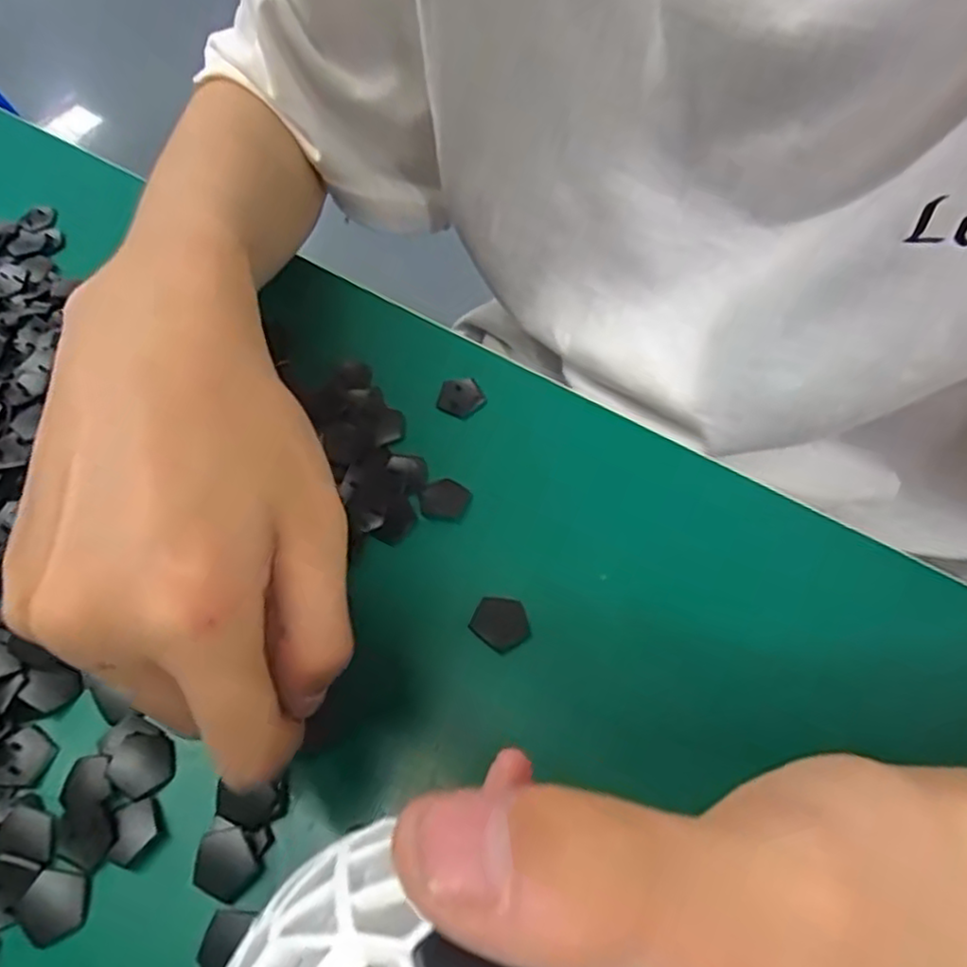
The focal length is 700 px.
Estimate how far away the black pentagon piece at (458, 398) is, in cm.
29.1
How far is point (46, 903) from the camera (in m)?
0.203
